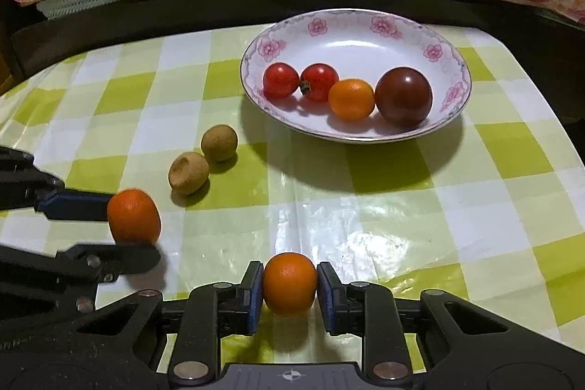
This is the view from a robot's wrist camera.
Q1. Which side of the dark round fruit at (402, 90) would you tap to send it away from the middle of the picture, right or left?
a) right b) left
A1. b

Q2. If this photo were printed as a transparency, would the dark round fruit at (402, 90) appear on the left or right when viewed face-up?
a) left b) right
A2. b

